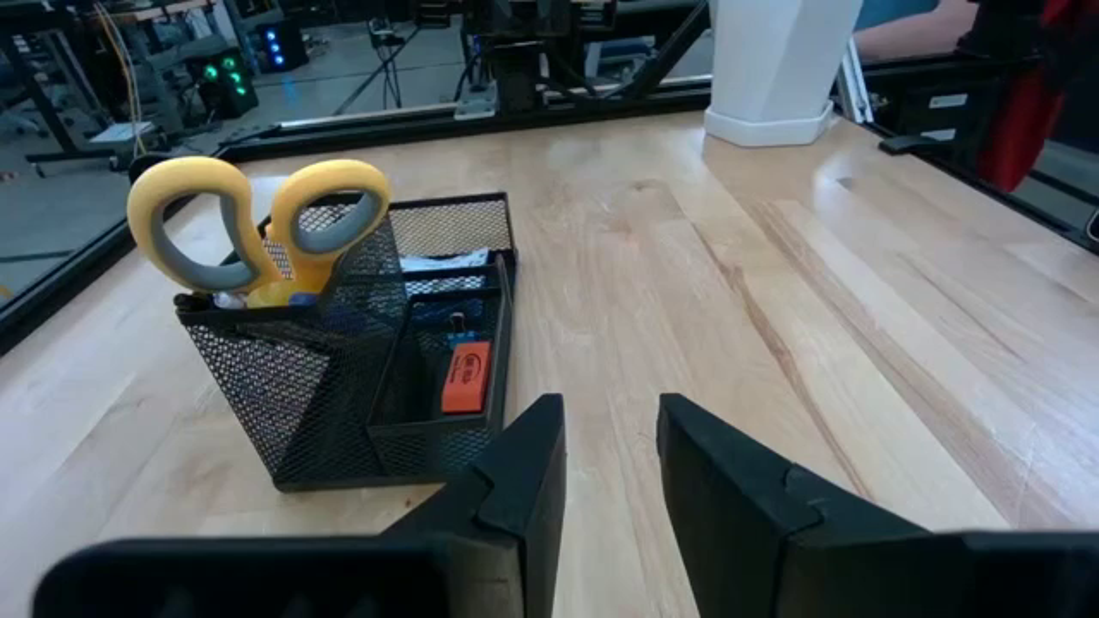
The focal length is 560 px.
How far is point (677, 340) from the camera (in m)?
0.319
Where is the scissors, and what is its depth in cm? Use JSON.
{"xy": [184, 177], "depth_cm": 16.5}
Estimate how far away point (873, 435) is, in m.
0.251
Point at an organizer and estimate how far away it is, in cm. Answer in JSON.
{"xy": [327, 368], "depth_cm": 22.1}
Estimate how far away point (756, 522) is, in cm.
6.4
